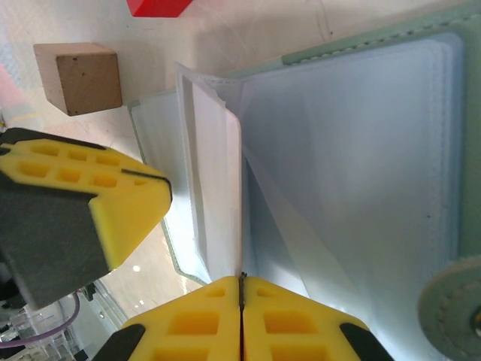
[INFO] the wooden cube grasp width: 4 centimeters
[INFO] range to the white card: 9 centimeters
